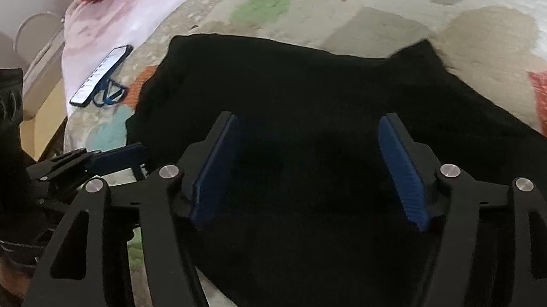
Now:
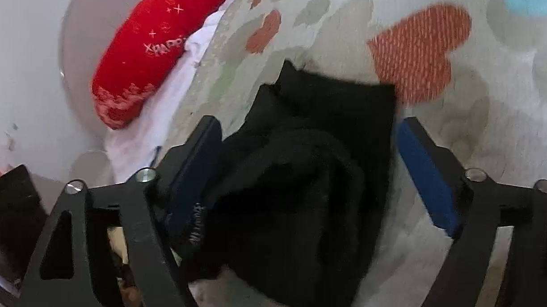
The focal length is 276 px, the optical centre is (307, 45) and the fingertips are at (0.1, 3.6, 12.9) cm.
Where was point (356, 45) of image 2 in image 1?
[512, 67]
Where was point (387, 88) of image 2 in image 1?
out of view
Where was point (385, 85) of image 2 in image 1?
out of view
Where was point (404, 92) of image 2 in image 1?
out of view
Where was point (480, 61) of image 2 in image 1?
out of view
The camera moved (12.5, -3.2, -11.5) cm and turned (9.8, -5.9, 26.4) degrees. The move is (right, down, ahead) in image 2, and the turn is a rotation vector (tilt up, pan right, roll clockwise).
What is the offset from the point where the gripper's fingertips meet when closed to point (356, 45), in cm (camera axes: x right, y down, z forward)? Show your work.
Match in image 1: (512, 67)
Lens distortion: too large to triangulate
Estimated depth ~ 26.8 cm
Right of the camera = (x - centre x) * depth / focal length = (356 - 307) * 26.8 / 276 = 4.8 cm
Down from the camera = (y - centre y) * depth / focal length = (45 - 45) * 26.8 / 276 = 0.0 cm
Offset = (right, down, depth) - fingertips = (4.8, 0.0, 26.8) - (0.1, 3.6, 12.9) = (4.7, -3.6, 13.9) cm
Between the fingers? no
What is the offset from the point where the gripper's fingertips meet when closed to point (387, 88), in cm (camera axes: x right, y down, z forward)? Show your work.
Match in image 1: out of view, so can't triangulate
Estimated depth ~ 19.9 cm
Right of the camera ~ 6.0 cm
Down from the camera ~ 3.2 cm
Offset = (right, down, depth) - fingertips = (6.0, 3.2, 19.9) - (0.1, 3.6, 12.9) = (5.9, -0.4, 7.0) cm
Between the fingers? no
